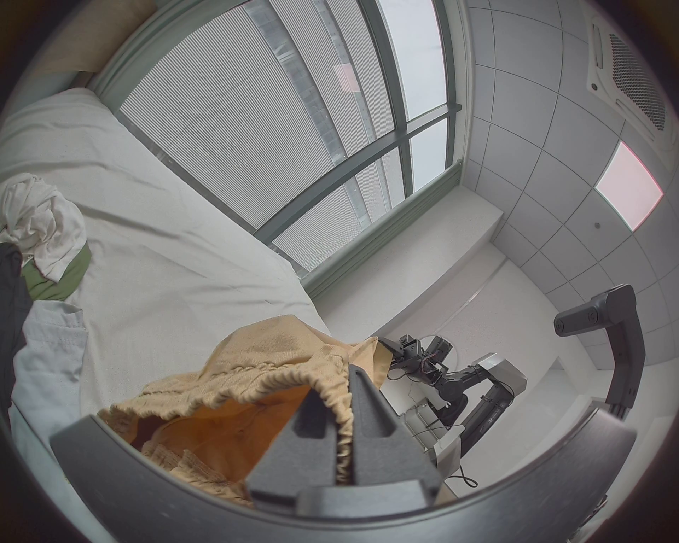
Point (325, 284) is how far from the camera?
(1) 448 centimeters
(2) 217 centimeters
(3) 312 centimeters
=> 2
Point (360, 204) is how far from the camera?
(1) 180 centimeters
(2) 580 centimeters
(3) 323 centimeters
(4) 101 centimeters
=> 1
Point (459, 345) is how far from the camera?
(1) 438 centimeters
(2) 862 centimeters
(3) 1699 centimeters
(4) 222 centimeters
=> 4
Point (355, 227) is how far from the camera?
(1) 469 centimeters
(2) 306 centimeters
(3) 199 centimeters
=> 3
